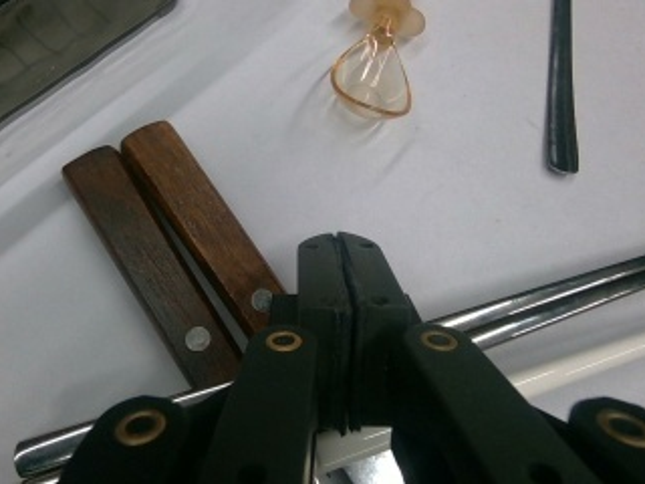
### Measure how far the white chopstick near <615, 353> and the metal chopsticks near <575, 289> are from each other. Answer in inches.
Best guess: 0.8 in.

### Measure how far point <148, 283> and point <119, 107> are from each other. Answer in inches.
Best guess: 2.5 in.

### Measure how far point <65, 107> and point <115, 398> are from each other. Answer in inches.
Best guess: 3.5 in.

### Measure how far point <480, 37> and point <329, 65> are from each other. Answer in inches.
Best guess: 2.5 in.

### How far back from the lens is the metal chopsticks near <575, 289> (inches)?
5.3 in, roughly.

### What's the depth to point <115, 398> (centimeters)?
Approximately 10.3 cm.

